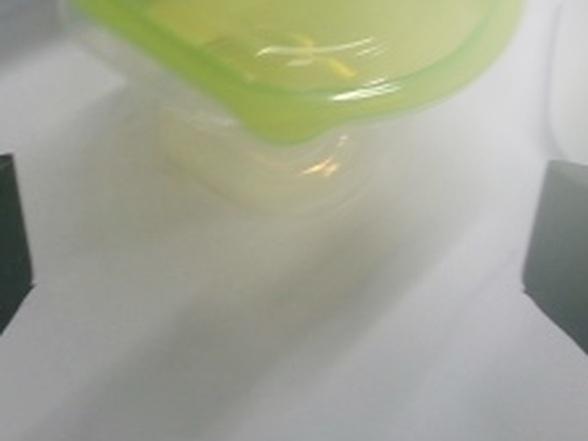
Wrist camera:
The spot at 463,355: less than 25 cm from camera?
yes

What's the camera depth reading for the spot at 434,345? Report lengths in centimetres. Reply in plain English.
The photo places the spot at 434,345 at a depth of 15.3 cm.

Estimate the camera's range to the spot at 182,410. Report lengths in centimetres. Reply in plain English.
The spot at 182,410 is at a depth of 13.4 cm.

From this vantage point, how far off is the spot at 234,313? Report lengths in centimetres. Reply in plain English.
The depth of the spot at 234,313 is 14.8 cm.

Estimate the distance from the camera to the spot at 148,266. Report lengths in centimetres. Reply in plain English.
Relative to the camera, the spot at 148,266 sits at a depth of 15.1 cm.

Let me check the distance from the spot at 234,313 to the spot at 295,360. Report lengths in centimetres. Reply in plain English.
In the real scene, the spot at 234,313 and the spot at 295,360 are separated by 1.9 cm, point to point.

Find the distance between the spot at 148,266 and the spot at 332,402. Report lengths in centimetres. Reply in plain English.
A string stretched from the spot at 148,266 to the spot at 332,402 would measure 5.8 cm.

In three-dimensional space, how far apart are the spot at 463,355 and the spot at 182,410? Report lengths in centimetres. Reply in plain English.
The distance of the spot at 463,355 from the spot at 182,410 is about 7.3 cm.

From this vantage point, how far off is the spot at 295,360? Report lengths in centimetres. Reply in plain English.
In this image, the depth of the spot at 295,360 is roughly 14.5 cm.

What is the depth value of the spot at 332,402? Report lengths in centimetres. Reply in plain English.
The distance from the camera to the spot at 332,402 is 14.1 cm.

